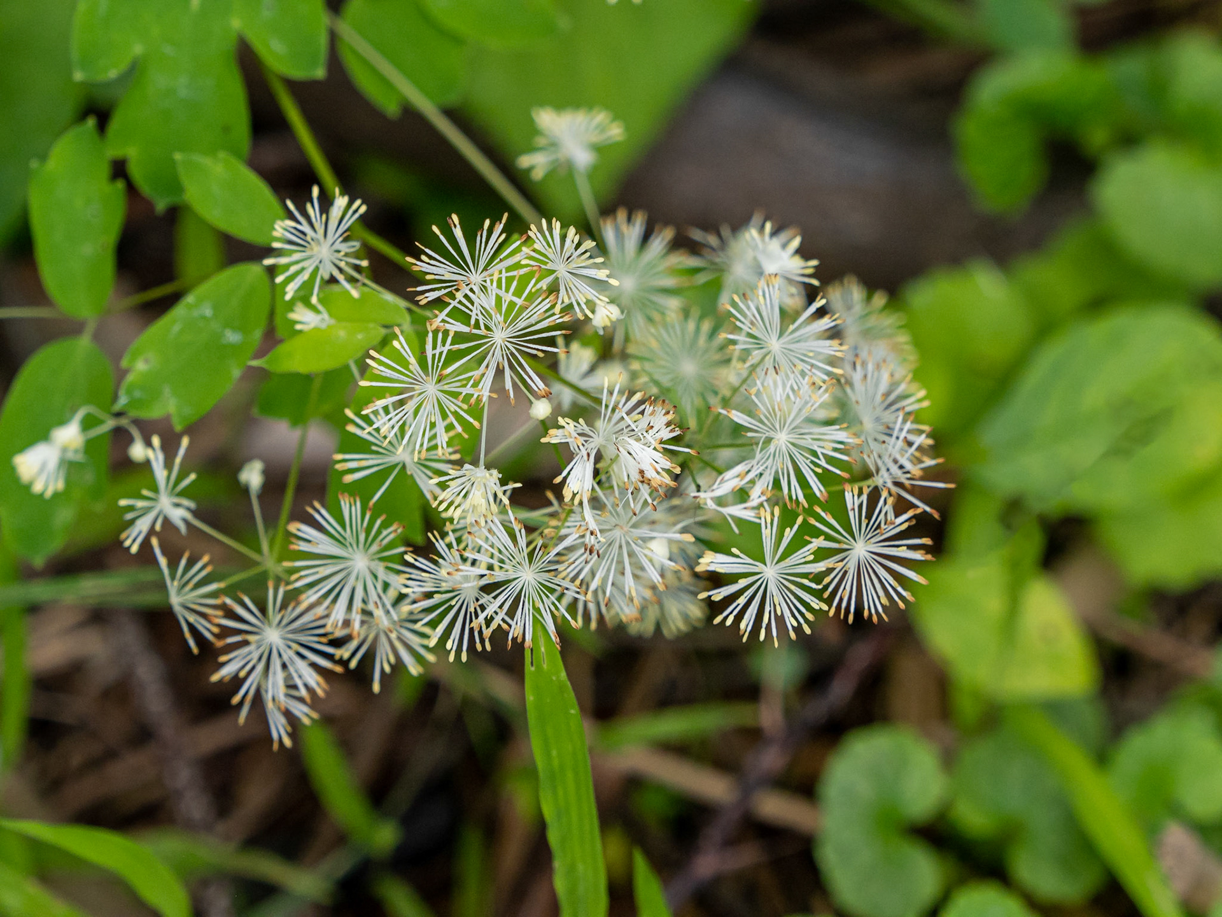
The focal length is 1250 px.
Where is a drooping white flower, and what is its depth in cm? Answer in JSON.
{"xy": [275, 654], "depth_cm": 12.4}
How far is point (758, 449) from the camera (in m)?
0.118
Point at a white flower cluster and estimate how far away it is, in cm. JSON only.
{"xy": [616, 440], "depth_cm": 11.3}
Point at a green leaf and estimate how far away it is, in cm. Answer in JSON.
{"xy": [76, 220], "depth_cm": 13.7}
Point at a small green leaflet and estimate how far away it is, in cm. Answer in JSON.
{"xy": [197, 345], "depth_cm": 12.6}
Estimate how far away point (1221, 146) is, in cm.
19.9
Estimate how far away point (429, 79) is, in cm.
14.7
